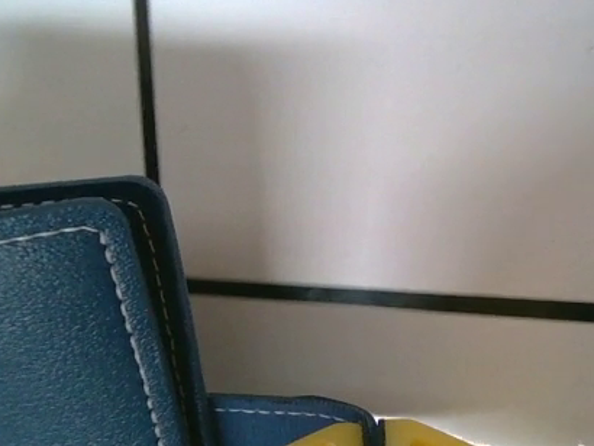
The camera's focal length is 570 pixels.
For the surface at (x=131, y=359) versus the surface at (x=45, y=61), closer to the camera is the surface at (x=131, y=359).
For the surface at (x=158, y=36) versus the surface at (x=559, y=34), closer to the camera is the surface at (x=559, y=34).
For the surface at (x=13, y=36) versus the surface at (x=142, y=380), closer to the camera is the surface at (x=142, y=380).
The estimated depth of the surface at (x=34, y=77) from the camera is 13.9 centimetres.
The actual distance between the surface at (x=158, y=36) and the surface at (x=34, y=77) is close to 3.5 centimetres.
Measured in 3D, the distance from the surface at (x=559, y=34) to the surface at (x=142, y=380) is 8.9 centimetres.
